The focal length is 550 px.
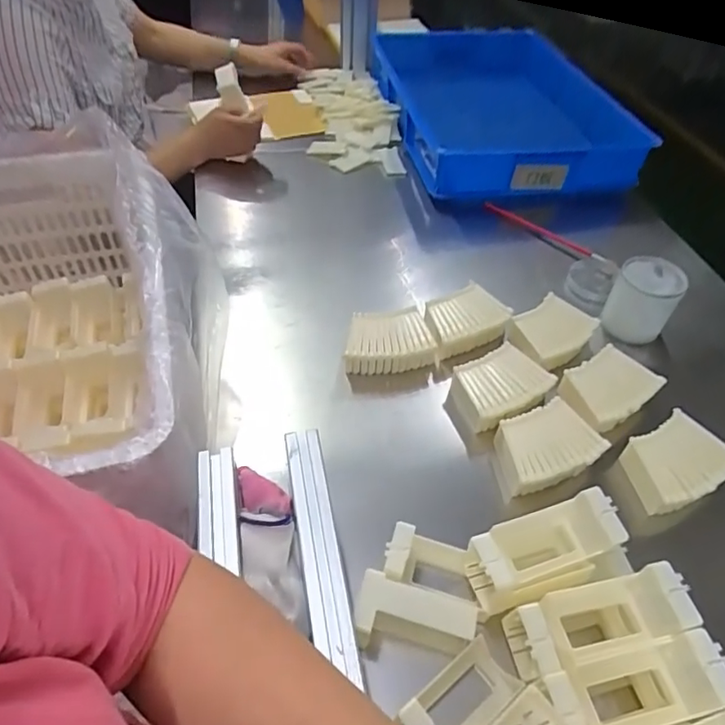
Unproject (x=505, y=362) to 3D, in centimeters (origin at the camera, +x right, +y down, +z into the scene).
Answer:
(17.9, -0.1, 68.8)

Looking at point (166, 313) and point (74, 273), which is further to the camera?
point (74, 273)

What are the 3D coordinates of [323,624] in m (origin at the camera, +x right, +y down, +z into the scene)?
(-0.027, 0.184, 0.387)

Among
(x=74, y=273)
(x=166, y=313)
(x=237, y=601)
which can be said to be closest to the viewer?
(x=237, y=601)

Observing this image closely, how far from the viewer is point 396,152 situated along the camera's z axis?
113.7cm

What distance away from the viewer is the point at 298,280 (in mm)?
1099

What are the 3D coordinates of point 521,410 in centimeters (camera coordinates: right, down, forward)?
(18.2, 5.5, 63.2)

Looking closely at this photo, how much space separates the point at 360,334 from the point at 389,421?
4.92 inches

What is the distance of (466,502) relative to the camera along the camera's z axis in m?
0.768

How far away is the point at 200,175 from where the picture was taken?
1.086 metres

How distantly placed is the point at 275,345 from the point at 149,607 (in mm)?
472

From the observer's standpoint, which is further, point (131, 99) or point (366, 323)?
point (131, 99)

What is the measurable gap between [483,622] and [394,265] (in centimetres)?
72.4

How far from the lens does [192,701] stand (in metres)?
0.291

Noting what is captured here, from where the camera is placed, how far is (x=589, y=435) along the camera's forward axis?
593 mm

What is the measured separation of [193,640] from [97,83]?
1.039m

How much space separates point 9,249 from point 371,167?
2.137 ft

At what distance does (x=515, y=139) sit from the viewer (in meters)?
1.239

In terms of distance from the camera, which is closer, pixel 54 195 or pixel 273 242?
pixel 54 195

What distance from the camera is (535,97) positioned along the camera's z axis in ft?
3.879

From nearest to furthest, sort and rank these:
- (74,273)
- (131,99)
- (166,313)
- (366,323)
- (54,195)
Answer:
(166,313)
(366,323)
(54,195)
(74,273)
(131,99)

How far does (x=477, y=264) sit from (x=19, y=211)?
0.765m

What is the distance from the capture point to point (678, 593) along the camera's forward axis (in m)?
0.426
